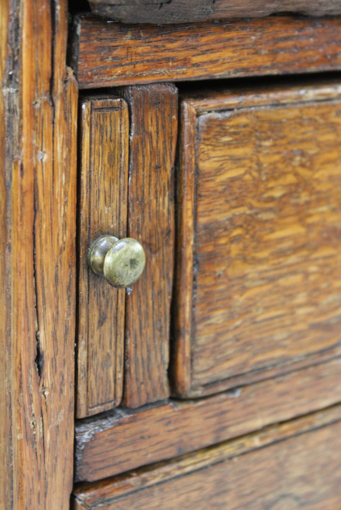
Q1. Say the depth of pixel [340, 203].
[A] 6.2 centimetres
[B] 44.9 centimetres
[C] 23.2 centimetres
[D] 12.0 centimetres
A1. B

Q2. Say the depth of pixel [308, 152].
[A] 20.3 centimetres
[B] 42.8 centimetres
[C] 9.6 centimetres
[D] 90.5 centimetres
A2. B

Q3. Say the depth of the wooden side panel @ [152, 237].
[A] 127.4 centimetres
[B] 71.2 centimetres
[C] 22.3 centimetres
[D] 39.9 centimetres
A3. D

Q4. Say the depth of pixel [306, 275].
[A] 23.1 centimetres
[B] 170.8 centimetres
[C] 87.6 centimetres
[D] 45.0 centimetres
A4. D

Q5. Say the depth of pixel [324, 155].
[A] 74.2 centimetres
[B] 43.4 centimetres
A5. B

